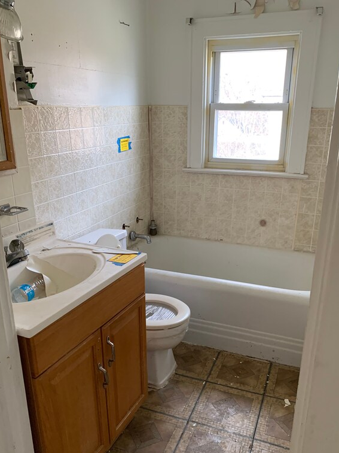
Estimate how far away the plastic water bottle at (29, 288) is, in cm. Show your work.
Edge pixels: (11, 291), (45, 291)
Physical size ≈ 13.5 cm
Size in the image = 45 − 11 = 34 px
Focal length ≈ 390 px
Distance from the camera = focal length × physical size ÷ size in the image = 390 × 13.5 ÷ 34 = 154.9 cm
